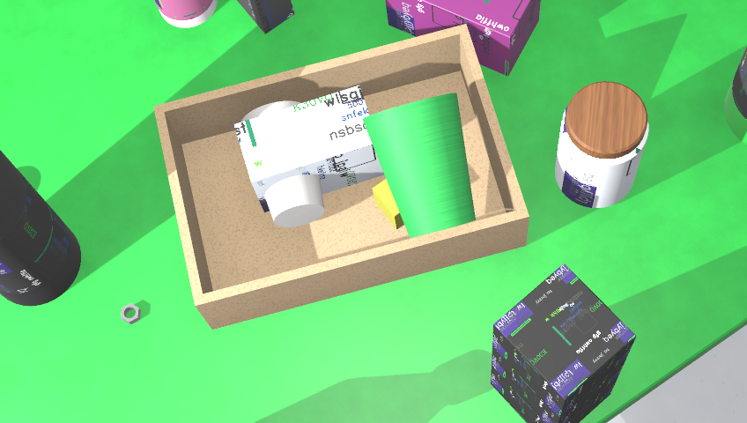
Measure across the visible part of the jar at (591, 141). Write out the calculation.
True size ~ 7.1 cm
Endpoints: (560, 132), (640, 156)
Size in the image = sqrt((640 - 560)**2 + (156 - 132)**2) = 84 px
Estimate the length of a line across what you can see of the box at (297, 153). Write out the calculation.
True size ~ 11.3 cm
Endpoints: (247, 169), (367, 131)
Size in the image = sqrt((367 - 247)**2 + (169 - 131)**2) = 126 px
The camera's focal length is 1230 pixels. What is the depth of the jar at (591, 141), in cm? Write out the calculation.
Distance = focal length * true size / size in the image = 1230 * 7.1 / 84 = 104.0 cm
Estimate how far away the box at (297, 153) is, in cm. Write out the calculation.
Distance = focal length * true size / size in the image = 1230 * 11.3 / 126 = 110.3 cm
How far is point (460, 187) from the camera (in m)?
1.053
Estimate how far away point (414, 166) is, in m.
1.043
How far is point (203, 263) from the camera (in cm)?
111.9
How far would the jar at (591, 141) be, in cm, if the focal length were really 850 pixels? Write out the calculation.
Distance = focal length * true size / size in the image = 850 * 7.1 / 84 = 71.8 cm
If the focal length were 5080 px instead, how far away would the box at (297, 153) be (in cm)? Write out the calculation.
Distance = focal length * true size / size in the image = 5080 * 11.3 / 126 = 455.6 cm
